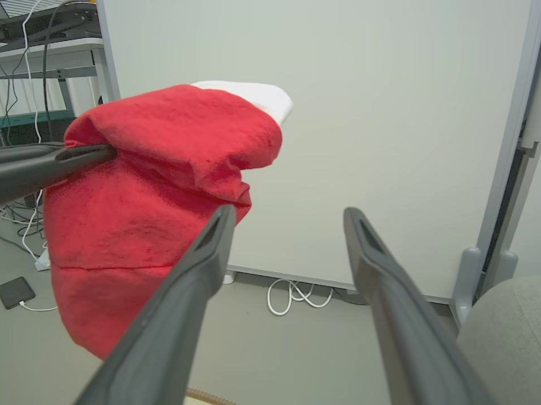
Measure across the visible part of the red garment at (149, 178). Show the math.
Actual span ≈ 14.2 cm
Opposite edges: (52, 277), (232, 95)
Apparent span = sqrt((232 - 52)^2 + (277 - 95)^2) = 256 px
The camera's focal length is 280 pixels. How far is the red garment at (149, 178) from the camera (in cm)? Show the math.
Distance = focal length * actual span / apparent span = 280 * 14.2 / 256 = 15.5 cm
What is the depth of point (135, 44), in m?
0.709
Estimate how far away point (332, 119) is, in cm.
64.8
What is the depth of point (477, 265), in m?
0.681
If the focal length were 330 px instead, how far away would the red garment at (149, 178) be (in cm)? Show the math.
Distance = focal length * actual span / apparent span = 330 * 14.2 / 256 = 18.3 cm
